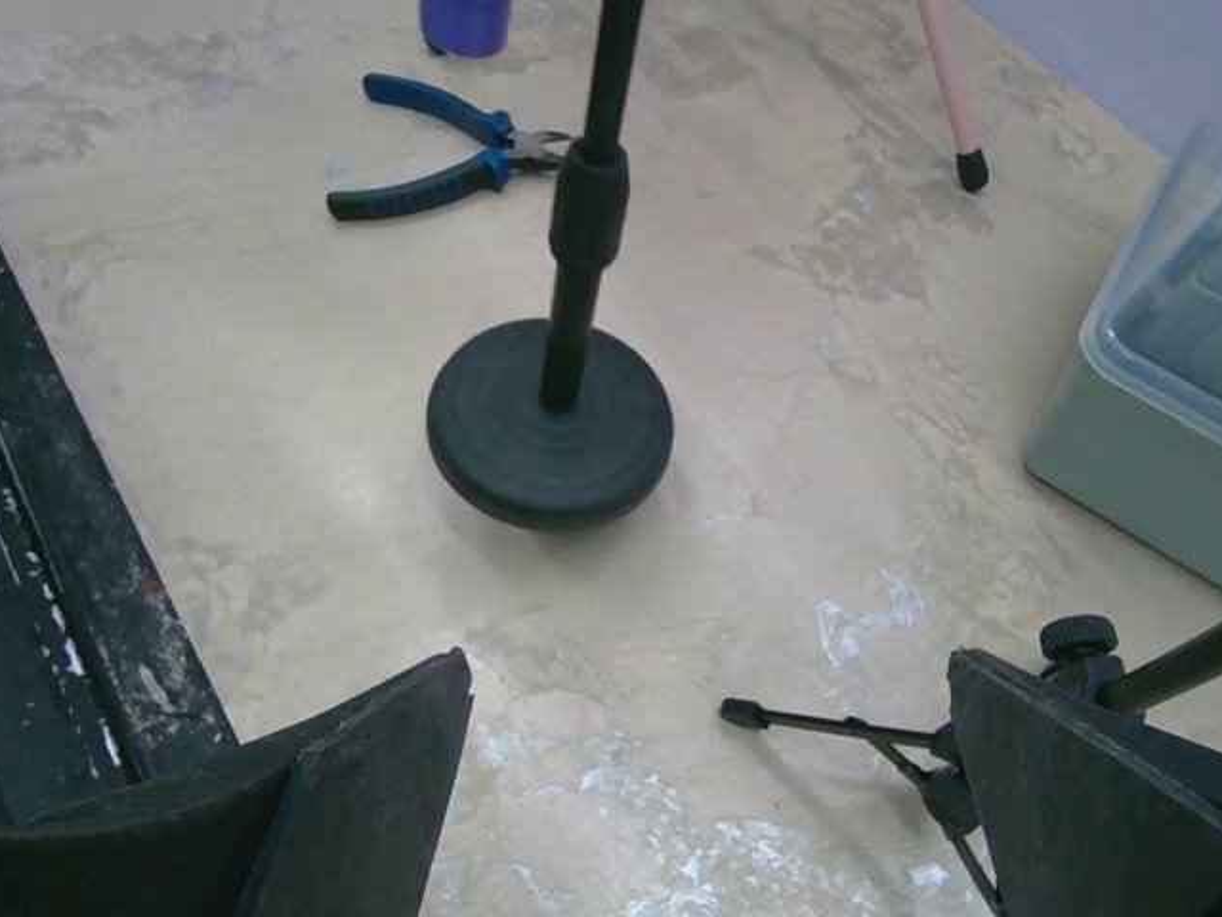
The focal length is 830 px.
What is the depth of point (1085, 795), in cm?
9.3
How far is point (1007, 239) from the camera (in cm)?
55.6
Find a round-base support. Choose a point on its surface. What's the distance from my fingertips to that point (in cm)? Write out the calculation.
Where the fingertips would meet: at (708, 673), depth ≈ 14.6 cm
Round-base support: at (556, 472), depth ≈ 35.4 cm
Ahead = object depth - fingertip depth = 35.4 - 14.6 = 20.8 cm
Right of the fingertips ≈ -6.8 cm
Down from the fingertips ≈ -3.4 cm
Straight-line distance = √(ahead² + right² + down²) = √(20.8² + (-6.8)² + (-3.4)²) = 22.1 cm
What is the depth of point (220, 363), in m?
0.440
